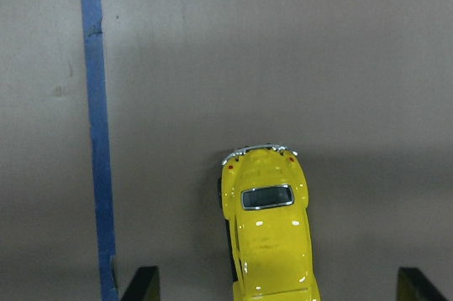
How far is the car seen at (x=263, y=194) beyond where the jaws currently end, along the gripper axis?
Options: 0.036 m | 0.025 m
0.036 m

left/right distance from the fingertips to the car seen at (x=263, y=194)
left by 0.003 m

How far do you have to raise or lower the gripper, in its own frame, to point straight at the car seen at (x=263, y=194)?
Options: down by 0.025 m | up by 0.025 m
up by 0.025 m

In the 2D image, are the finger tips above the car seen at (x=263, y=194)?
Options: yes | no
no

